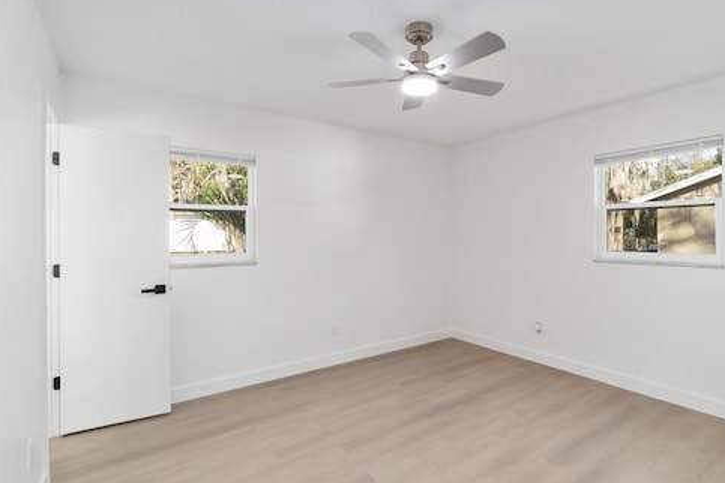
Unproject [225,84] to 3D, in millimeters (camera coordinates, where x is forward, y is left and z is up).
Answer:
(3167, 1006, 1186)

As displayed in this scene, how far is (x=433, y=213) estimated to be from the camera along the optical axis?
4987 millimetres

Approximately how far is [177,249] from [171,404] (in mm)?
1202

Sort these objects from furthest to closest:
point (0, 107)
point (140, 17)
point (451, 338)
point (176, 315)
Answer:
point (451, 338)
point (176, 315)
point (140, 17)
point (0, 107)

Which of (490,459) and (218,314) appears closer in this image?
(490,459)

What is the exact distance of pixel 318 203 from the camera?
414cm

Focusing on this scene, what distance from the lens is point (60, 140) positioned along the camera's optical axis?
2858mm

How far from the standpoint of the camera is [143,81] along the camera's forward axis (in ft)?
10.4

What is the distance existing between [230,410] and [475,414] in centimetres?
183

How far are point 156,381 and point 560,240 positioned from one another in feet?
11.8

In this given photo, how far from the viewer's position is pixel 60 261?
2875 millimetres

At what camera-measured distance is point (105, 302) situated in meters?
2.98

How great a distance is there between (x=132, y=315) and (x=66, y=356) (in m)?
0.42

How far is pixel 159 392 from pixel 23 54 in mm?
2288

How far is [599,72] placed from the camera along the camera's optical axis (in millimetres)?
2668

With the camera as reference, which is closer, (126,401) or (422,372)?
(126,401)

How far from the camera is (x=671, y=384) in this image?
9.81 ft

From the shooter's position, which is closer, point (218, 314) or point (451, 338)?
point (218, 314)

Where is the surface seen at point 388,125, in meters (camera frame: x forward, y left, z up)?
(4.16, -0.28, 1.20)

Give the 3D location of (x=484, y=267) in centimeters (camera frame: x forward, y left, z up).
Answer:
(465, -144, -30)

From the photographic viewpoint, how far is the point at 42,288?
2.20m

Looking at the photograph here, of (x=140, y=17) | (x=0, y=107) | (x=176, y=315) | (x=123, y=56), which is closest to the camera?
(x=0, y=107)

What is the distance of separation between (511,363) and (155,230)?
3.38 meters
